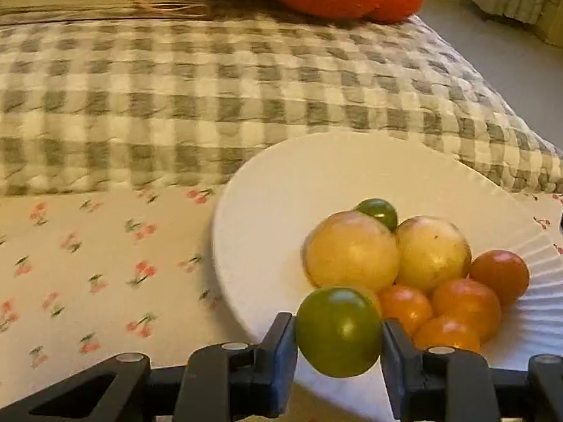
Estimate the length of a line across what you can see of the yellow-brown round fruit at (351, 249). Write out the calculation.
True size ≈ 5.0 cm
Edge pixels: (304, 245), (398, 254)
Apparent size = √((398 - 304)² + (254 - 245)²) = 94 px
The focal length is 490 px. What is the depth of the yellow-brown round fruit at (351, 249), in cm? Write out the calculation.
Distance from the camera = focal length × true size / apparent size = 490 × 5.0 / 94 = 26.1 cm
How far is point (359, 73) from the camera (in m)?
0.360
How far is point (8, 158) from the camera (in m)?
0.261
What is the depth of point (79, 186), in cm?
28.8
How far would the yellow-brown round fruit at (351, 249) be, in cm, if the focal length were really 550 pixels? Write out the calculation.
Distance from the camera = focal length × true size / apparent size = 550 × 5.0 / 94 = 29.3 cm
